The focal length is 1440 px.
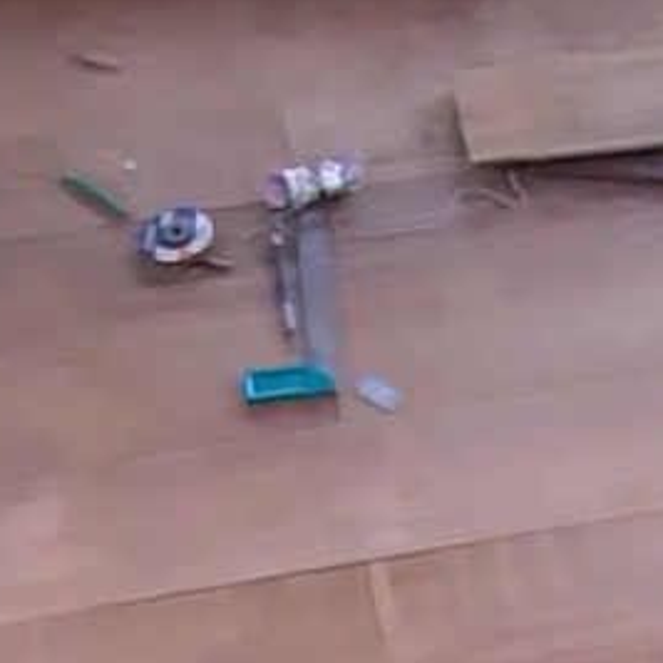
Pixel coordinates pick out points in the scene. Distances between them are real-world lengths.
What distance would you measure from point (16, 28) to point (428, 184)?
0.587m

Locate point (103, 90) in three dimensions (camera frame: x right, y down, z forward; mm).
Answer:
(-289, -305, 1815)

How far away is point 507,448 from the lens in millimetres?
1477

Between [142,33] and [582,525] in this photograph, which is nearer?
[582,525]

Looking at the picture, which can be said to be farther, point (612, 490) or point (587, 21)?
point (587, 21)

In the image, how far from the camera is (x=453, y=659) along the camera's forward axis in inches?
53.16

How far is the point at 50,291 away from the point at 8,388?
12.7 centimetres

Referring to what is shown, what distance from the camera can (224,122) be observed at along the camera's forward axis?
180.3 cm

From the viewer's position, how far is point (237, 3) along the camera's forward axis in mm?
1862

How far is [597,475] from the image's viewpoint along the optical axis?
4.755ft

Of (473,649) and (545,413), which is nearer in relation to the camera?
(473,649)

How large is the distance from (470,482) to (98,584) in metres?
0.377

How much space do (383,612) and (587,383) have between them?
0.333 m

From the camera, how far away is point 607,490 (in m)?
1.439

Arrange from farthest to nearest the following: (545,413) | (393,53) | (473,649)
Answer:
(393,53) > (545,413) > (473,649)

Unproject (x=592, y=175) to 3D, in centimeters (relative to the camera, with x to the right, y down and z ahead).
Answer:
(30.4, -18.2, 166.4)

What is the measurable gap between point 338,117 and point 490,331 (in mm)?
374

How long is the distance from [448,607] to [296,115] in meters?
0.671

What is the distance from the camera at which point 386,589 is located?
140.0 centimetres

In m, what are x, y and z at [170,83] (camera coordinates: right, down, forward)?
(-0.203, -0.313, 1.802)

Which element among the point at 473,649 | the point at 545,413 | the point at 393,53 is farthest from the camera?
the point at 393,53

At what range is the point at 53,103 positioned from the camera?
1.815 meters

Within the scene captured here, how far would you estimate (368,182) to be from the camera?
1703 mm
